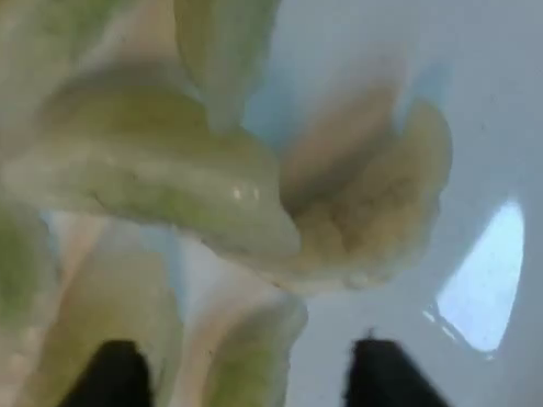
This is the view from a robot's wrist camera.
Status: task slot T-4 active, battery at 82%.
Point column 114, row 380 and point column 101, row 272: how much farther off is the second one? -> 4.6 inches.
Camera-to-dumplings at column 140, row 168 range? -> 7.7 inches.
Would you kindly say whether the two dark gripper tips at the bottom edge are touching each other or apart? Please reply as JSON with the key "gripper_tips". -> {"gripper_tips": "apart"}
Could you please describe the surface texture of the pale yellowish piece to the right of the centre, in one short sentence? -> Its surface looks lumpy and wrinkled, with a smoother pale edge.
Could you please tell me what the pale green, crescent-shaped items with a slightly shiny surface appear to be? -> Dumplings
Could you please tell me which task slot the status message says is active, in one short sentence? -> The active task slot is T-4.
